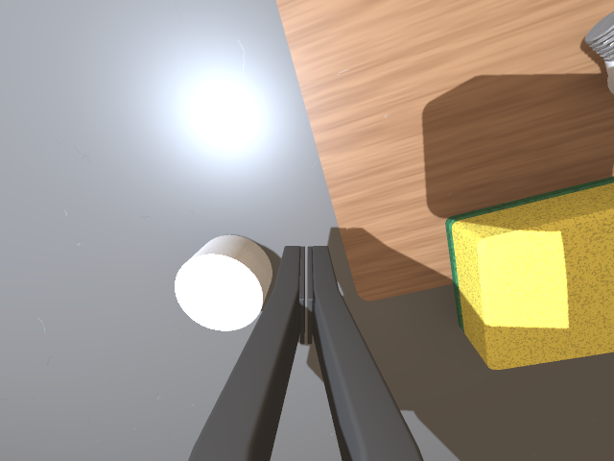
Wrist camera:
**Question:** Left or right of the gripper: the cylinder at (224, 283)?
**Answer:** From what I can see, left.

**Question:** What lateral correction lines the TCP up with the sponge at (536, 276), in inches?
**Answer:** It's 3.6 in right.

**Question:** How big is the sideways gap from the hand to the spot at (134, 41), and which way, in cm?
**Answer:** It's 7.4 cm left.

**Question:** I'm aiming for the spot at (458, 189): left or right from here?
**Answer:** Should be right.

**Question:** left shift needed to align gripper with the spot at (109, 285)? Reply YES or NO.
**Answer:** YES.

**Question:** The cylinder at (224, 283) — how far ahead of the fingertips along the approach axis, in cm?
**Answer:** 1.0 cm along the approach axis.

